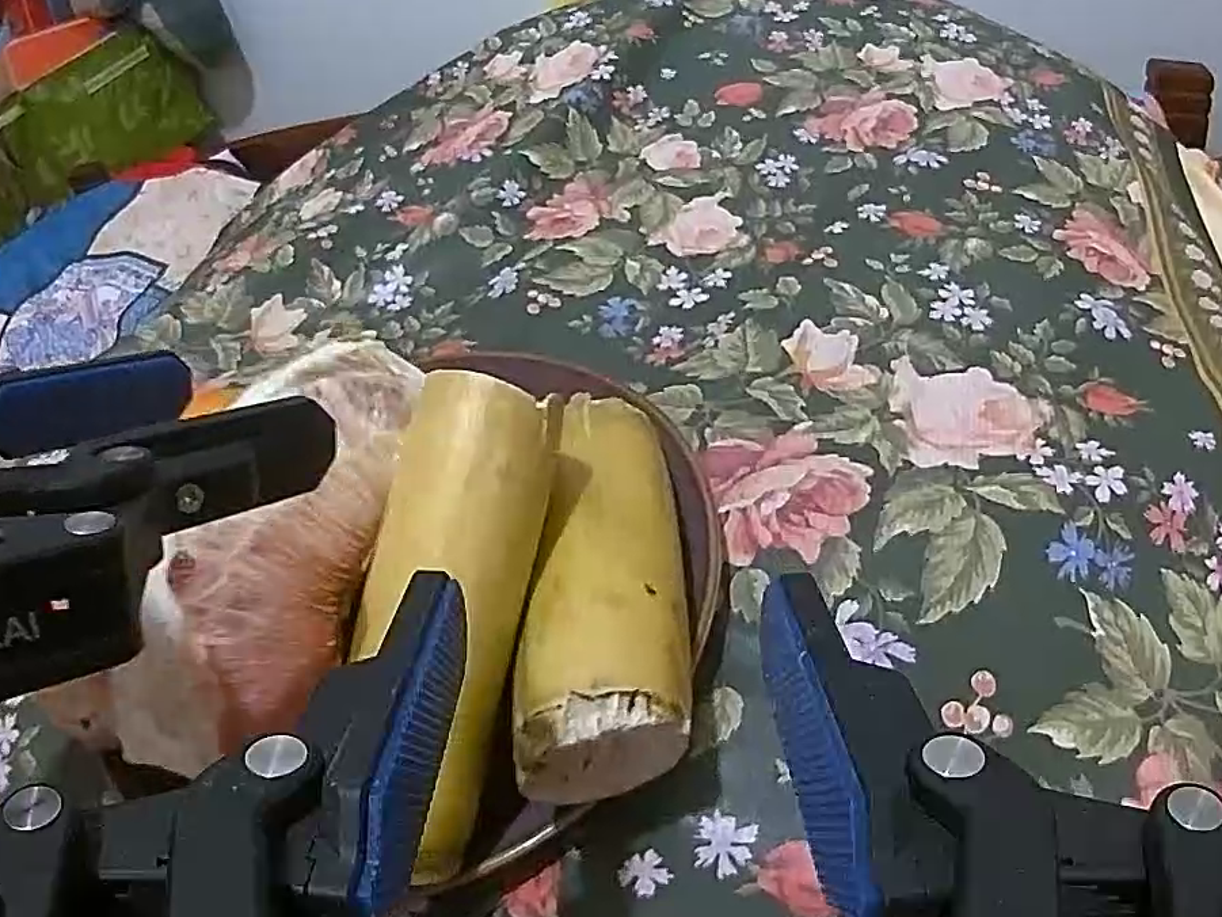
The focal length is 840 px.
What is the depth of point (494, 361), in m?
0.290
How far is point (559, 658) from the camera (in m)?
0.154
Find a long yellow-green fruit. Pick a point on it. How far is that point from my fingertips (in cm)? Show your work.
Where the fingertips would meet: at (612, 627), depth ≈ 12.9 cm
Long yellow-green fruit: at (604, 649), depth ≈ 15.5 cm
Forward = object depth - fingertip depth = 15.5 - 12.9 = 2.6 cm
Right of the fingertips ≈ -0.1 cm
Down from the fingertips ≈ 1.2 cm
Total distance = √(forward² + right² + down²) = √(2.6² + (-0.1)² + 1.2²) = 2.9 cm
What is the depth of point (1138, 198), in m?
0.349
